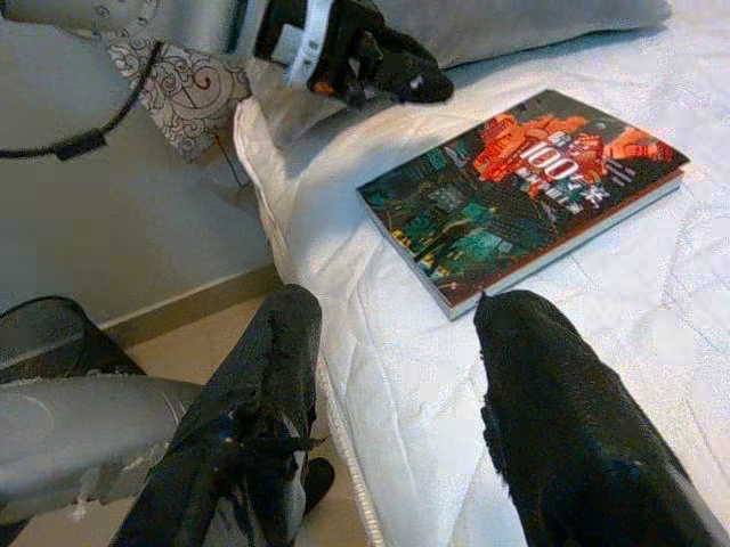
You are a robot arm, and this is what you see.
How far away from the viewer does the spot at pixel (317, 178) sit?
43.1cm.
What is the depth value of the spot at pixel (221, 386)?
6.9cm.
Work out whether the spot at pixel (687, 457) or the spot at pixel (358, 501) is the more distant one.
The spot at pixel (358, 501).
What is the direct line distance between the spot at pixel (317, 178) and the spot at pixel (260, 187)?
10.1cm.
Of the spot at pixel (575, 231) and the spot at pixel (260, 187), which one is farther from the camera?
The spot at pixel (260, 187).
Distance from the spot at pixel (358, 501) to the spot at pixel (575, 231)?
23.3cm.
